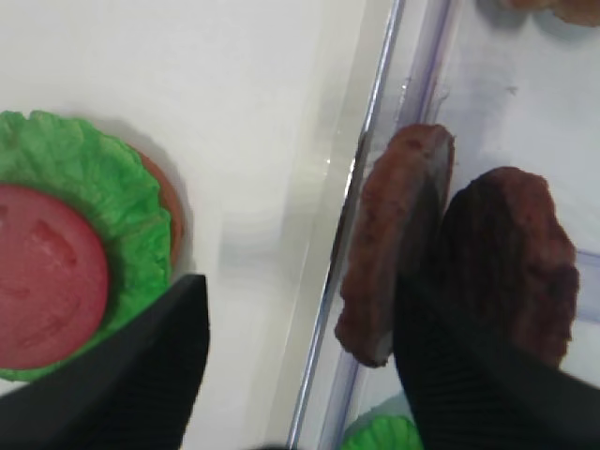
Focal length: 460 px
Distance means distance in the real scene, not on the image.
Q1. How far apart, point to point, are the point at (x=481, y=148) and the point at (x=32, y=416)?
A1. They're about 20.4 centimeters apart.

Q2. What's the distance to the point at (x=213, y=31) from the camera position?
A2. 20.5 centimeters or so.

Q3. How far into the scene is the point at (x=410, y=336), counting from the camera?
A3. It's about 10.6 centimeters away.

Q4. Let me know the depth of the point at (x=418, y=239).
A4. I'd estimate 17.1 centimeters.

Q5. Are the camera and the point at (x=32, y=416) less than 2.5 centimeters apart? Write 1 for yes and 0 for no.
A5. 0

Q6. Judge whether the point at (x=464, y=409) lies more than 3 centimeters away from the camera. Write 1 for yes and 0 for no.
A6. 1

